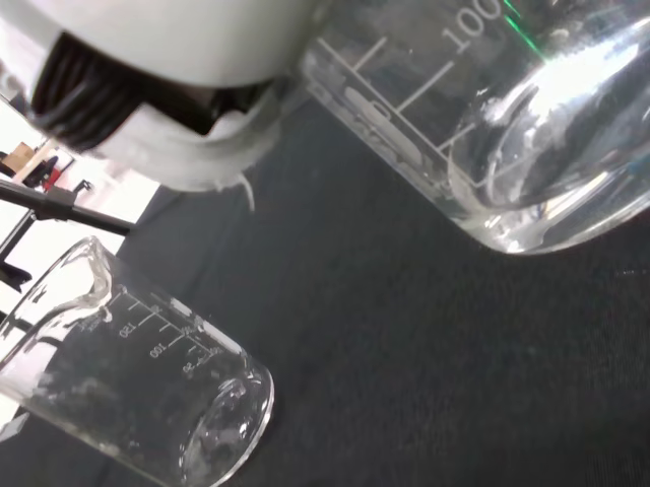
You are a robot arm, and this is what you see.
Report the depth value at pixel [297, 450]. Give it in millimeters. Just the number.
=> 227
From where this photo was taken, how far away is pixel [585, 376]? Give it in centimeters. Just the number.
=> 16.4
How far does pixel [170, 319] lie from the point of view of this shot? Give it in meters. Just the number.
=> 0.242
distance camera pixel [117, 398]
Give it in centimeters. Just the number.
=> 22.5
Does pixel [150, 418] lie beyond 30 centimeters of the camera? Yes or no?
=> No
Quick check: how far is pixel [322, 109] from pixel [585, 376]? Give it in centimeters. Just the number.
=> 35.6
